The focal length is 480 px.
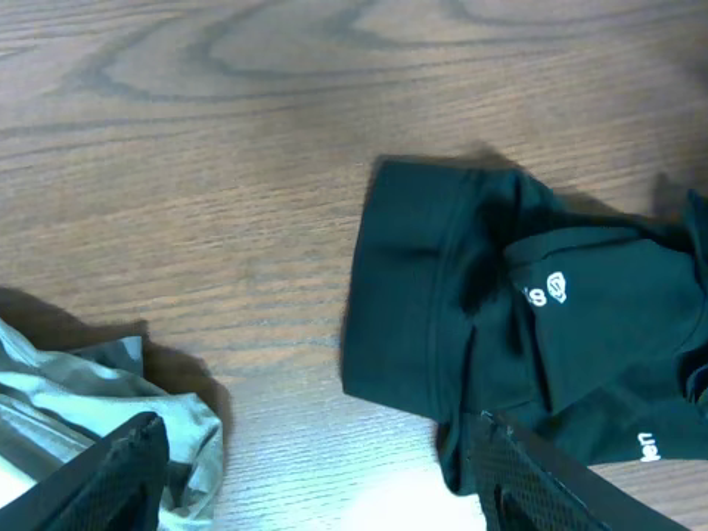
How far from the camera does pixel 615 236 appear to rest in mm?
307

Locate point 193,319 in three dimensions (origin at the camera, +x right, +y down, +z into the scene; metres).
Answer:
(-0.117, 0.039, 0.343)

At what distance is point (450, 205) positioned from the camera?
34.5cm

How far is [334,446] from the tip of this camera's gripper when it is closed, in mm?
262

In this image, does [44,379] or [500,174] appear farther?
[500,174]

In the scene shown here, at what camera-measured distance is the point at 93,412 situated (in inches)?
10.88

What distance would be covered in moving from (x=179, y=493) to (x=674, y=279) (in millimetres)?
338

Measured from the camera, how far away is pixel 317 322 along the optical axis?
34.8cm

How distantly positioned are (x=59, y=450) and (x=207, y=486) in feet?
0.286

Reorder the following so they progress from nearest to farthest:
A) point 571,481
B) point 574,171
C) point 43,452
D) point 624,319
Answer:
point 571,481, point 43,452, point 624,319, point 574,171

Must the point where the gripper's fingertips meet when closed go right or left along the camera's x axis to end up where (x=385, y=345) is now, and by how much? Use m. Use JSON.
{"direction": "right", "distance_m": 0.029}

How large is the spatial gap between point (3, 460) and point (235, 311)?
16.1 cm

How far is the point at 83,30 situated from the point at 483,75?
1.038 ft

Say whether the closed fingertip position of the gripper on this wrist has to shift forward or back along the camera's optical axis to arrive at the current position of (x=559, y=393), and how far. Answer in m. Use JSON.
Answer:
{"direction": "forward", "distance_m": 0.195}

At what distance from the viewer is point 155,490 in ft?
0.286

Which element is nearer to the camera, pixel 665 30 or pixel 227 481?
pixel 227 481

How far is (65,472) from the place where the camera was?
65 mm

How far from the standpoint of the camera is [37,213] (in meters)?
0.346

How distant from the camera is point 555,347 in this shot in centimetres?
28.3

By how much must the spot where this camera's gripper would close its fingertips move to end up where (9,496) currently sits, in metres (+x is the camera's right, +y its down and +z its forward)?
(-0.174, 0.088, 0.142)

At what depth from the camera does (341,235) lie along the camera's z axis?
0.356 metres

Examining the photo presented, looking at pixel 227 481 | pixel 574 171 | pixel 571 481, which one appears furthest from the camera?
pixel 574 171

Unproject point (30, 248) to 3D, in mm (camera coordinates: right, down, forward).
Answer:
(-244, -13, 342)

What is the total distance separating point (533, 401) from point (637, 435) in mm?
73

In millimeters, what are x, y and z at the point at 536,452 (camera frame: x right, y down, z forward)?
(28, 28, 75)

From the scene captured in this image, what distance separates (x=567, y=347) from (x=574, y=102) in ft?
0.656

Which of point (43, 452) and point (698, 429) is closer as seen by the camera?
point (43, 452)
